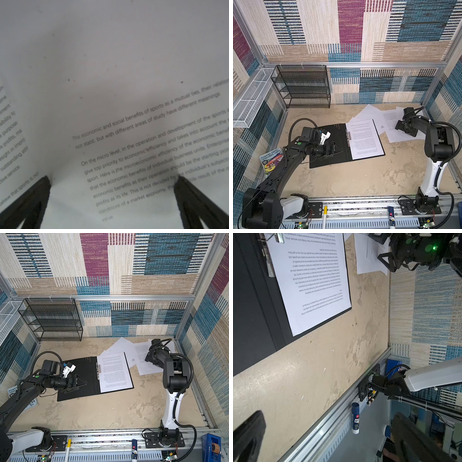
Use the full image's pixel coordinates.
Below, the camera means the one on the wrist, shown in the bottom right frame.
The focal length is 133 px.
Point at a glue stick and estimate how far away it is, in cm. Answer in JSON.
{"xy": [355, 417], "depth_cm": 44.4}
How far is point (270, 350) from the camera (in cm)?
21.4
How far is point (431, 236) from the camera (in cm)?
34.9
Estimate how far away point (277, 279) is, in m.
0.210
